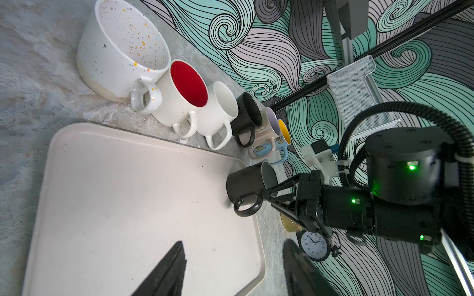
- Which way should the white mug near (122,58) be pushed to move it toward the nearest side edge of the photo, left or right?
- Left.
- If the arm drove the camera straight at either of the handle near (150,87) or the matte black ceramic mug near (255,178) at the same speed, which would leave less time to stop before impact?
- The handle.
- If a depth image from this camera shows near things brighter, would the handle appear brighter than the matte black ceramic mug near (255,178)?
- Yes.
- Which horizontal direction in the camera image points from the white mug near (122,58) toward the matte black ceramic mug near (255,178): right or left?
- Right.
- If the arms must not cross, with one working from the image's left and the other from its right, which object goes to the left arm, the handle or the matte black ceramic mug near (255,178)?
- The handle.
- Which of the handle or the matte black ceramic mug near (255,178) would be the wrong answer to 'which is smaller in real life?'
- The matte black ceramic mug.
